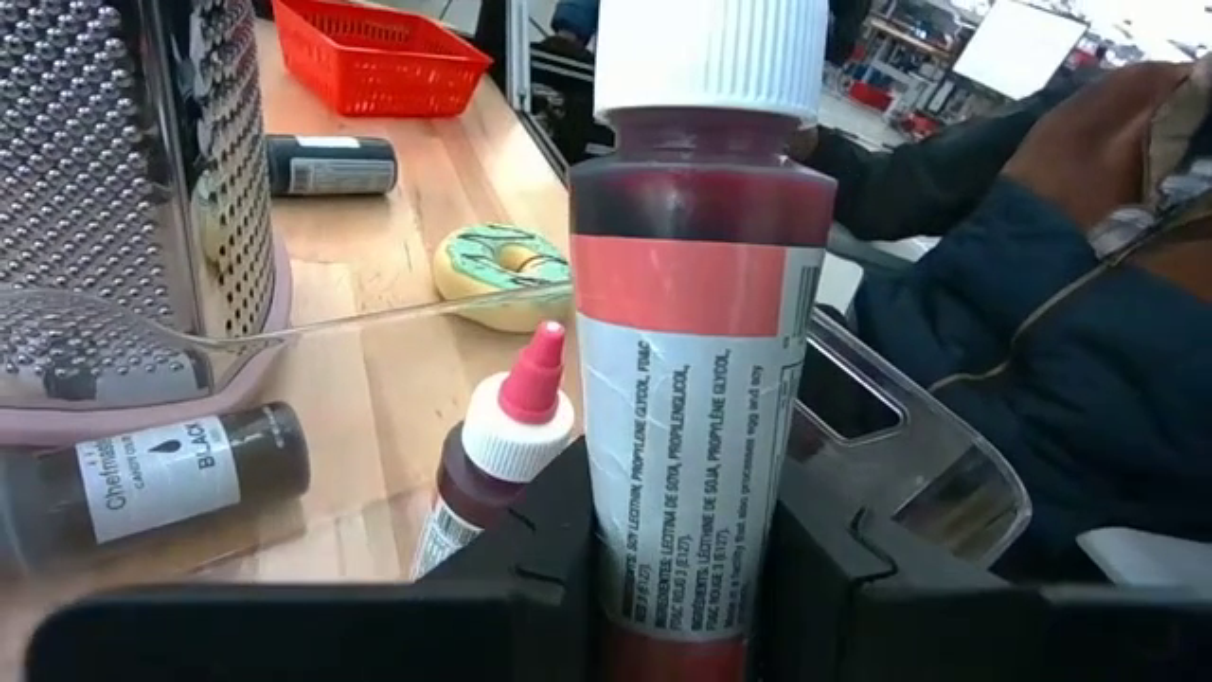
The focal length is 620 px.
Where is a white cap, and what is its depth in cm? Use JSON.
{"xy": [692, 53], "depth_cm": 6.0}
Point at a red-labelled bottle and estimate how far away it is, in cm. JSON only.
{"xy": [701, 211], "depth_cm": 6.0}
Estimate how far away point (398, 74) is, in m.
0.64
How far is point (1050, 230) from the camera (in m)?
0.54
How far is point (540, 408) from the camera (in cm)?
16.6
